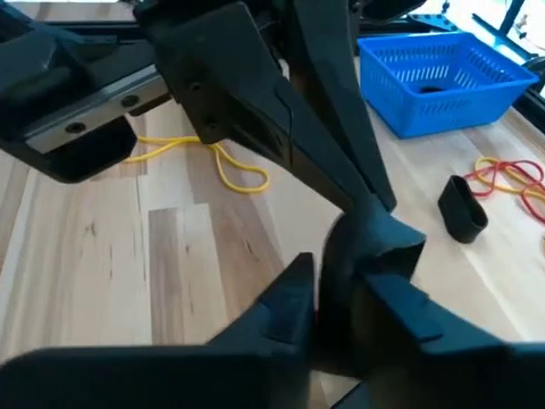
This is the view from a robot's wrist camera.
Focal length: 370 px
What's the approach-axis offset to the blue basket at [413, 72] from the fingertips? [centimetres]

36.1

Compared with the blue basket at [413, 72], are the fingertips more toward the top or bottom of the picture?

bottom

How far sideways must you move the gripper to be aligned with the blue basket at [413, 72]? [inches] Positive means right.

+4.7

